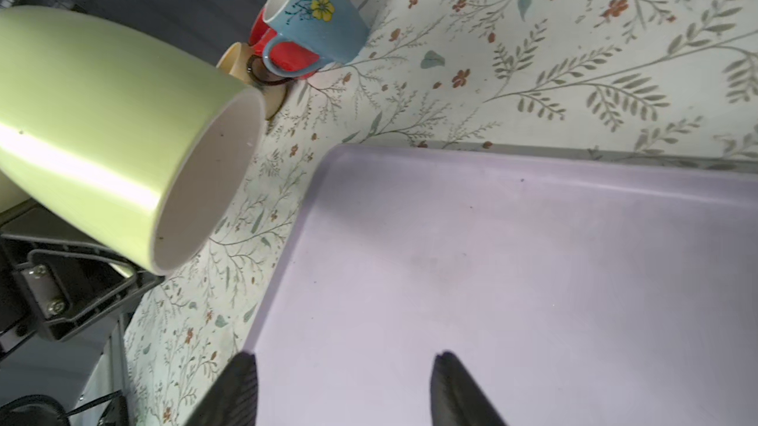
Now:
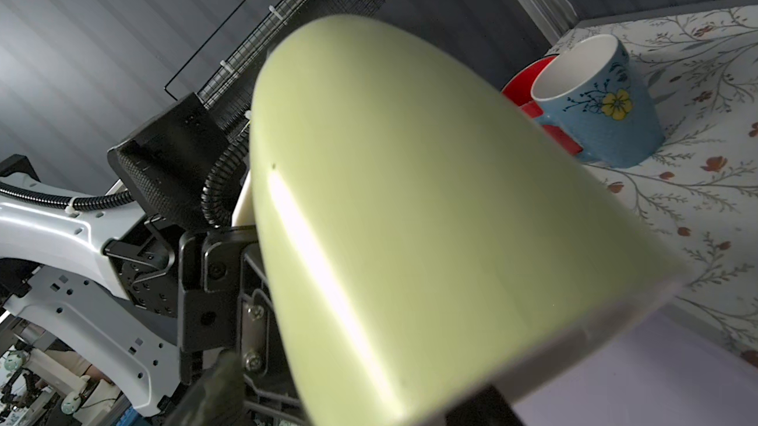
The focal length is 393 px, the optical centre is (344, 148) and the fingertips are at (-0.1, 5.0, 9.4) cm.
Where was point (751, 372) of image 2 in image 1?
[416, 151]
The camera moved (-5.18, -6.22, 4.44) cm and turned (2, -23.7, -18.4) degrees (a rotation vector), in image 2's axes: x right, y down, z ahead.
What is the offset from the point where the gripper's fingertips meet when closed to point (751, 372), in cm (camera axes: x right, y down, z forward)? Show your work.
In image 1: (416, 151)
Lens distortion: small
Corrected for the turn = (416, 151) rotated by (-2, 23.7, 18.4) degrees = (598, 223)
Disparity in x = 598 − 751 = -153 px
Pixels from centre = 598 − 344 = 254 px
Depth = (focal length × move right − pixels from centre × move ahead) ÷ disparity = (393 × (-5.18) − 254 × 4.44) ÷ (-153) = (-2035.74 − 1127.76) ÷ (-153) = -3163.5 ÷ (-153) = 20.7 cm
Right of the camera ≈ 21.6 cm
Down from the camera ≈ 11.1 cm
From the fingertips = (right, down, depth) − fingertips = (21.6, 11.1, 20.7) − (-0.1, 5.0, 9.4) = (21.7, 6.1, 11.3) cm
Between the fingers? no
